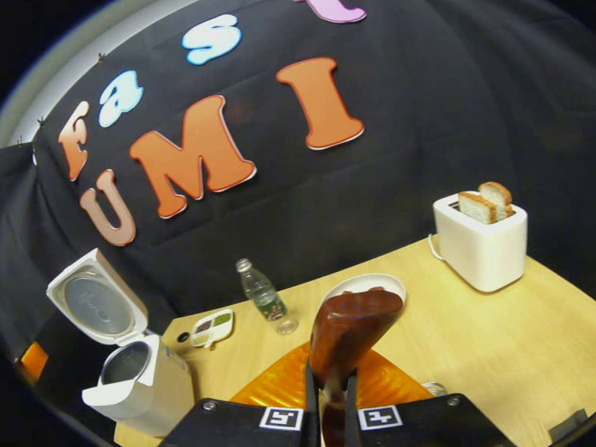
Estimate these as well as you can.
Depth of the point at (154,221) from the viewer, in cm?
69.1 cm.
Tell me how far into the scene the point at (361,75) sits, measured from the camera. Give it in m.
0.518 m.
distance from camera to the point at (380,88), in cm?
52.7 cm.
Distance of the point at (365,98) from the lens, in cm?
54.1 cm.
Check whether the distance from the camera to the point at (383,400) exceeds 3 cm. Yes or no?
Yes.
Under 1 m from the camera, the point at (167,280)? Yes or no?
Yes.
